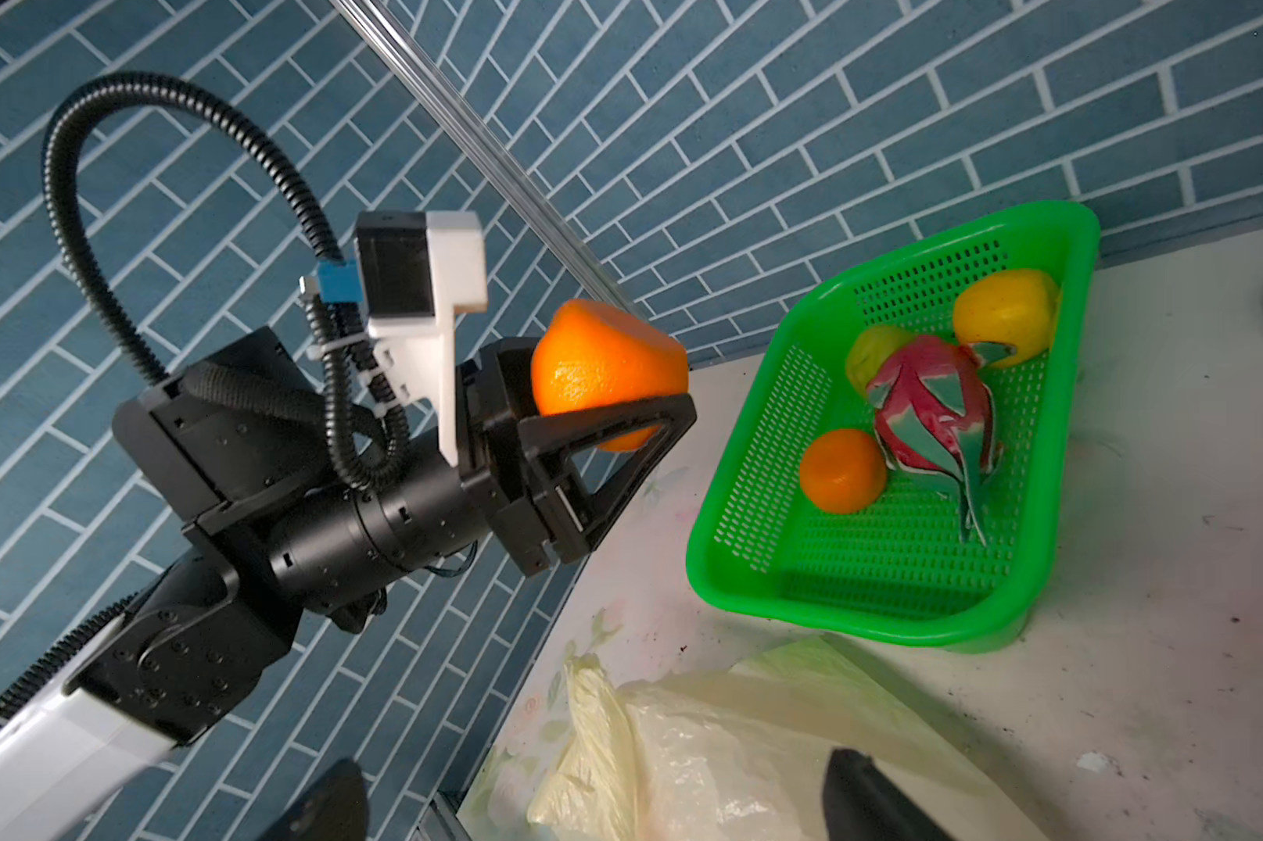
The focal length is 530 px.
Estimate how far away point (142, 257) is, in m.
0.561
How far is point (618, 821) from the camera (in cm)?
31.1
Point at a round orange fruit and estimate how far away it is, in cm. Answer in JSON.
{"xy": [603, 357], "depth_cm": 21.9}
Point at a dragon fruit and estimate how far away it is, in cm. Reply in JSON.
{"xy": [927, 390], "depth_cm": 42.4}
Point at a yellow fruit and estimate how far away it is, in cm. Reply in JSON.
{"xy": [1005, 309], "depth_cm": 43.1}
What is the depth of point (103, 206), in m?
0.544
